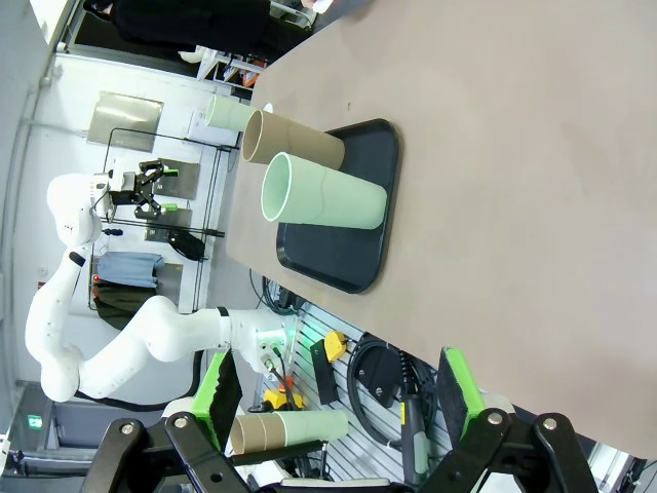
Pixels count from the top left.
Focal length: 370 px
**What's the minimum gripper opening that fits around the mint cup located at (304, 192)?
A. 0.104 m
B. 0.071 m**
B.

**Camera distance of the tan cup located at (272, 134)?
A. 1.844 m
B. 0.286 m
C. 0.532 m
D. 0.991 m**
C.

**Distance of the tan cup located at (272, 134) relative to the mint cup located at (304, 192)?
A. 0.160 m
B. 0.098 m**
A.

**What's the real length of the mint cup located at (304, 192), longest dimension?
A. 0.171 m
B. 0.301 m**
A.

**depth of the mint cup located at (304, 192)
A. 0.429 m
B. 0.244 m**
A.

